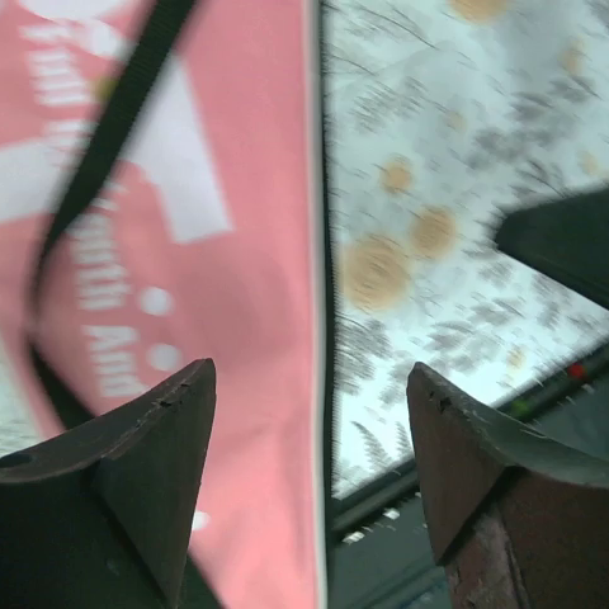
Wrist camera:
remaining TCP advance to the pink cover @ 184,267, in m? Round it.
0.07m
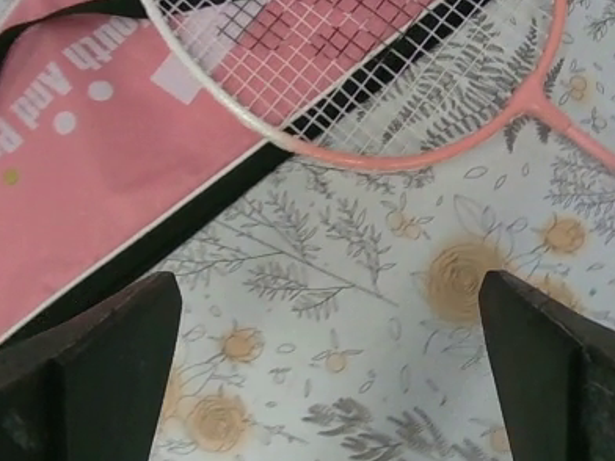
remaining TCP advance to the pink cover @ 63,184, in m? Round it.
0.12m
